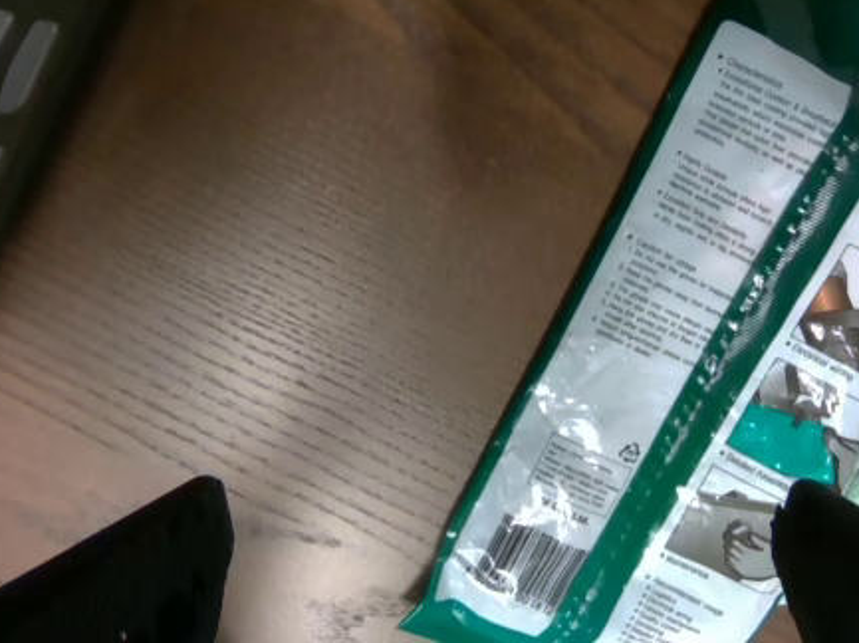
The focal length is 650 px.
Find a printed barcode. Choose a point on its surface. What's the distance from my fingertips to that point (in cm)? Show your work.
Where the fingertips would meet: pixel (492, 515), depth ≈ 9.5 cm
Printed barcode: pixel (530, 564), depth ≈ 25.1 cm
Forward = object depth − fingertip depth = 25.1 − 9.5 = 15.6 cm
Right of the fingertips ≈ 1.3 cm
Down from the fingertips ≈ 7.5 cm
Total distance = √(forward² + right² + down²) = √(15.6² + 1.3² + 7.5²) = 17.4 cm
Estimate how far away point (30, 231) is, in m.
0.22
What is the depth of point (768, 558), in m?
0.25
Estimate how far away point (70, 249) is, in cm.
22.2
